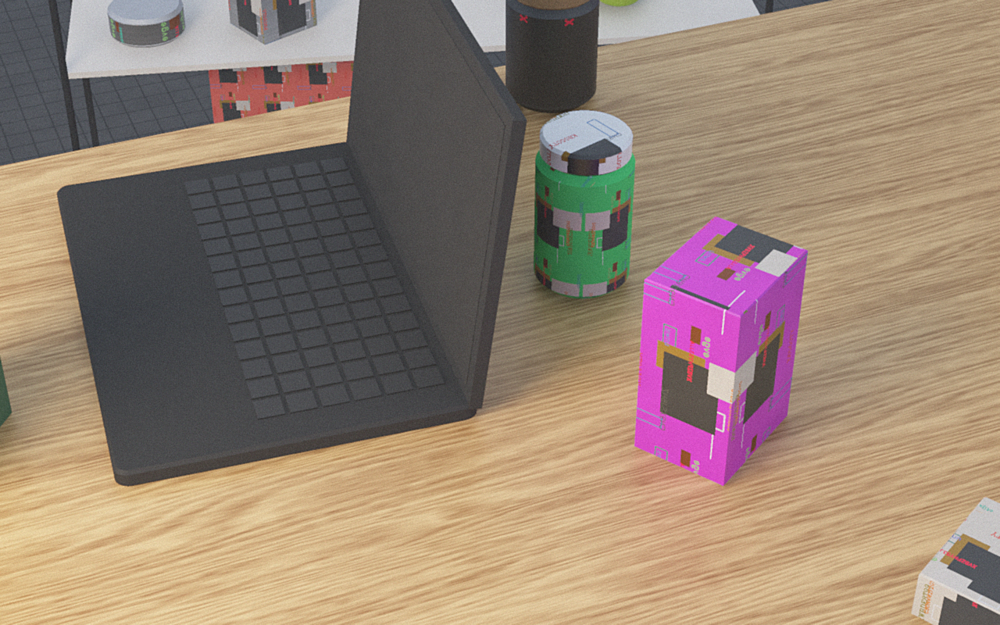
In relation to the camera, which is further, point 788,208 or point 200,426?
point 788,208

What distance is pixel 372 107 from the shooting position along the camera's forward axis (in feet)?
3.933

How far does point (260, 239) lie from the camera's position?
117.4cm

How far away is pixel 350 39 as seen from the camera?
2039 mm

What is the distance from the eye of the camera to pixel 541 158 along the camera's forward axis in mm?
1105

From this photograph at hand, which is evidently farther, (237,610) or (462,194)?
(462,194)

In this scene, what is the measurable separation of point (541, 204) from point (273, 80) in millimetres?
1045

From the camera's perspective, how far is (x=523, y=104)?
1.326 m

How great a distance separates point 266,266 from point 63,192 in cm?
17.2

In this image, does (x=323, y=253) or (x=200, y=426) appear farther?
(x=323, y=253)

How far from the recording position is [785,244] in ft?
3.222

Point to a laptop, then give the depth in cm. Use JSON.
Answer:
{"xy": [308, 268], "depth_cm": 114.6}

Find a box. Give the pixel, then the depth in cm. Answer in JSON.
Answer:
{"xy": [718, 348], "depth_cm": 94.9}

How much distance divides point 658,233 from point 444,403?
238 mm

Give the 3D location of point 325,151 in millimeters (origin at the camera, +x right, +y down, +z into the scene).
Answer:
(-123, -114, 1263)

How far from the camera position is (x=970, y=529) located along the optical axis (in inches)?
36.62

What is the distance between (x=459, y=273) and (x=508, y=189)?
94mm

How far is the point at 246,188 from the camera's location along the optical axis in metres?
1.222

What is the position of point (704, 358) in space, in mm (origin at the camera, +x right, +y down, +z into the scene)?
(109, 25, 959)
